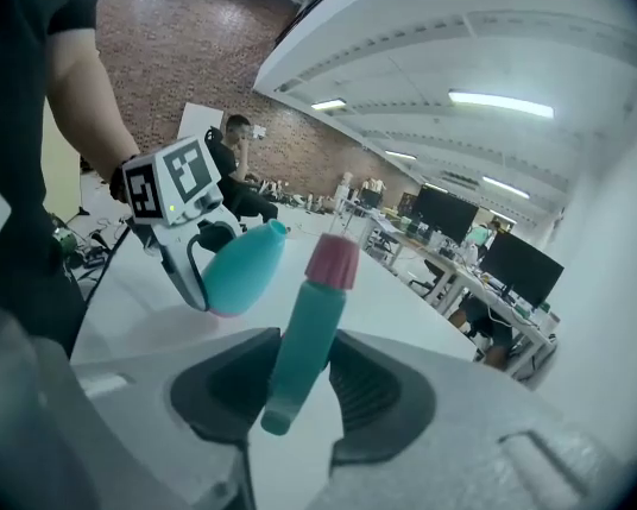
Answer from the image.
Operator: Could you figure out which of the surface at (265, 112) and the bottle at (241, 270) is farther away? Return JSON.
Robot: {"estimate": "surface at (265, 112)"}
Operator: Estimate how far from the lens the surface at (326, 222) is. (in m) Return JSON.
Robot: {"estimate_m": 3.90}
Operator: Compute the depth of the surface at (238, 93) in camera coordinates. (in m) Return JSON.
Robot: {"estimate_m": 2.91}
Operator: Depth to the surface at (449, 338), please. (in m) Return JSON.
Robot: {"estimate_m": 0.42}
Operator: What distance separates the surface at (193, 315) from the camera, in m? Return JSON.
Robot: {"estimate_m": 0.23}
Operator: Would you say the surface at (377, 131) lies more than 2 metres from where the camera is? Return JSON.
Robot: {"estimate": true}
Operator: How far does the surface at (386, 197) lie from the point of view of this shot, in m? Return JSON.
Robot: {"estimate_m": 7.09}
